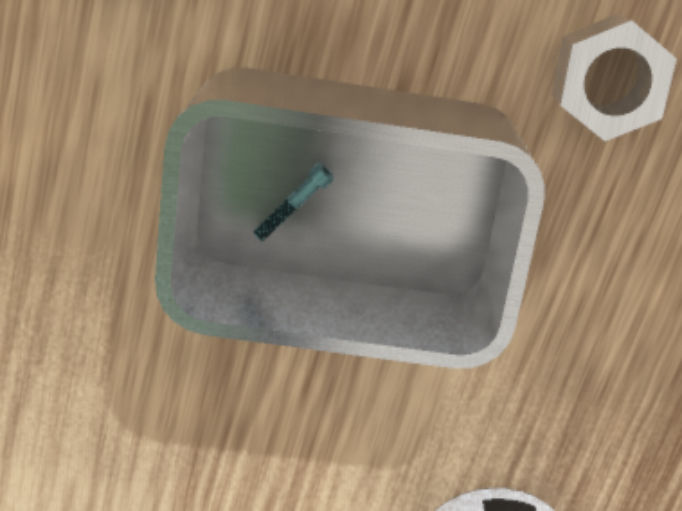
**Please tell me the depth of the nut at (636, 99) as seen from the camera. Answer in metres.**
0.363 m from the camera.

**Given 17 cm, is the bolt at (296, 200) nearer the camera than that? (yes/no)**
no

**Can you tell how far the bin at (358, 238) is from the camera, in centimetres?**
The bin at (358, 238) sits about 39.7 cm away.

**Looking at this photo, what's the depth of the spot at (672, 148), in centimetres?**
The spot at (672, 148) sits about 38.2 cm away.

